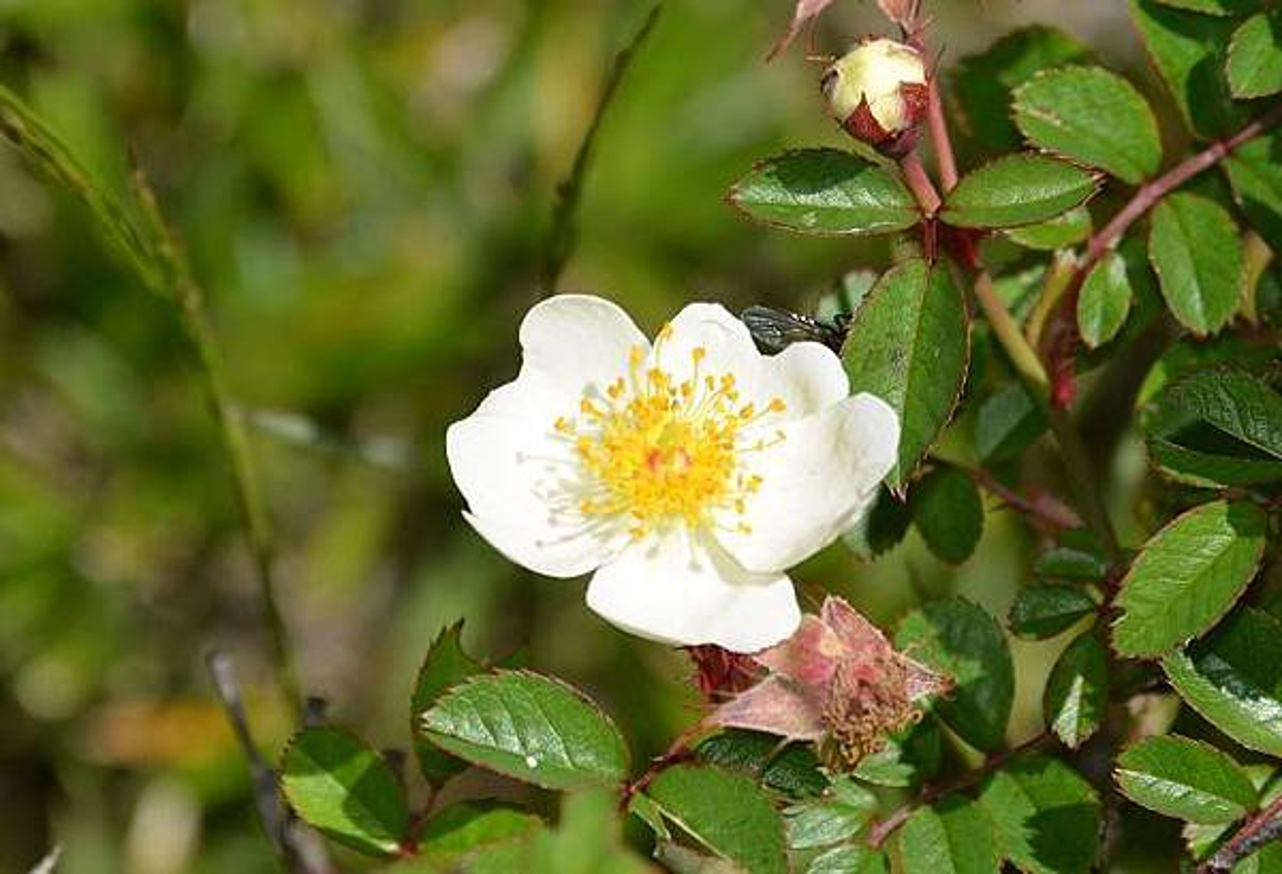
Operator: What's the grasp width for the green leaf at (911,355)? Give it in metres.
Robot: 0.009m.
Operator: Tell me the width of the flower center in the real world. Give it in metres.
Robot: 0.017m.
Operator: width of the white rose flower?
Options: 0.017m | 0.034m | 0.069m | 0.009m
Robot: 0.034m
